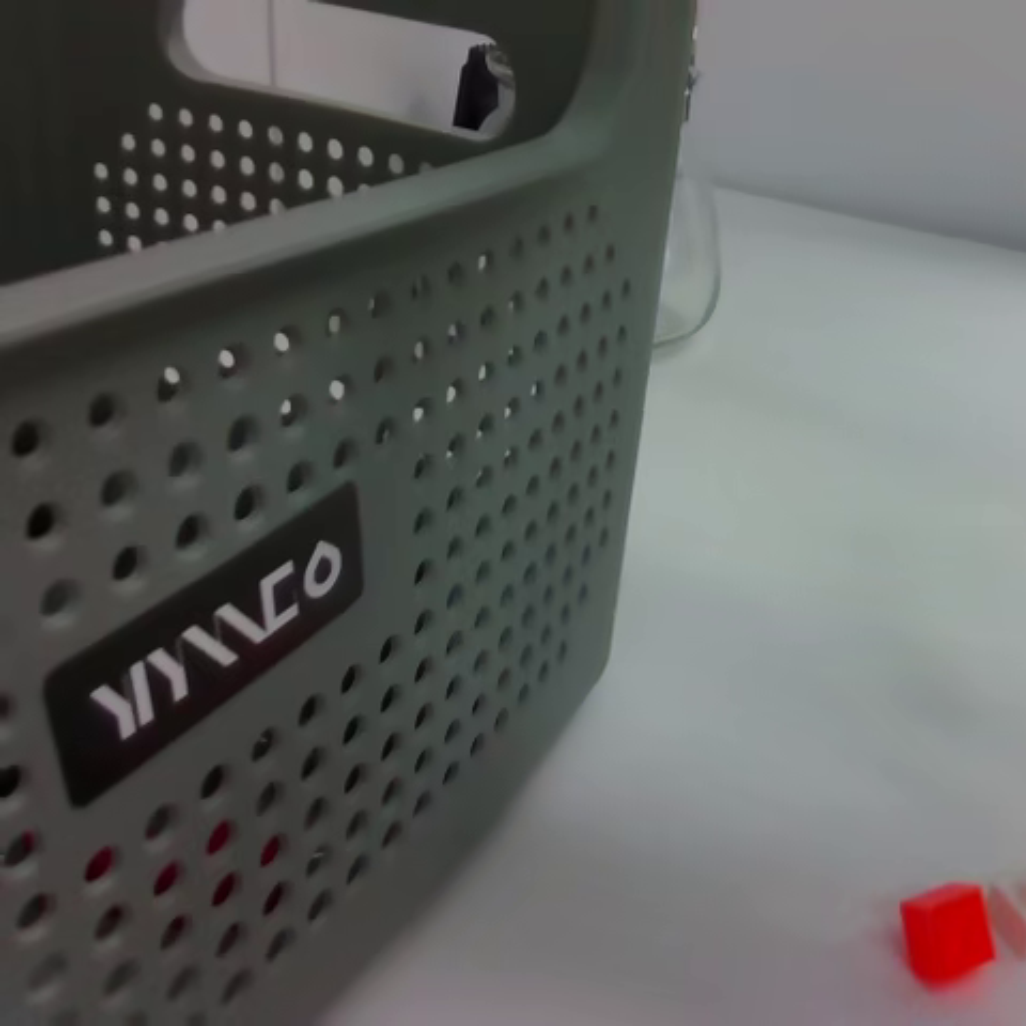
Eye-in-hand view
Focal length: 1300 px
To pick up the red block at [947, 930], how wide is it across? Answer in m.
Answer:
0.018m
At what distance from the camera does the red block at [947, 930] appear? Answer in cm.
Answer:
27.4cm
